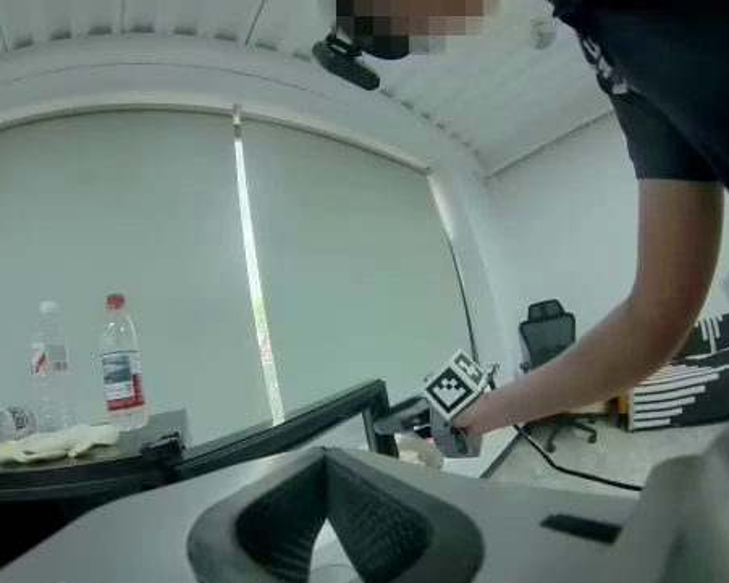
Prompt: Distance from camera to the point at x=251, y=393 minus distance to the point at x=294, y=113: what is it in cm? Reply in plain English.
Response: About -55 cm.

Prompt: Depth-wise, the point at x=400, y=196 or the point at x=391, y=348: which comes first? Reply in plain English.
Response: The point at x=391, y=348, it seems.

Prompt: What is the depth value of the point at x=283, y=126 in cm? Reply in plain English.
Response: It's about 141 cm away.

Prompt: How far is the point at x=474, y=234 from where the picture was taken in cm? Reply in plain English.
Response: Around 208 cm.

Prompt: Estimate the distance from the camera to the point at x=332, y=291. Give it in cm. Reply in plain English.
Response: Estimated at 124 cm.

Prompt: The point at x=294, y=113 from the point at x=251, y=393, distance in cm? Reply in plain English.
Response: Roughly 166 cm in a straight line.

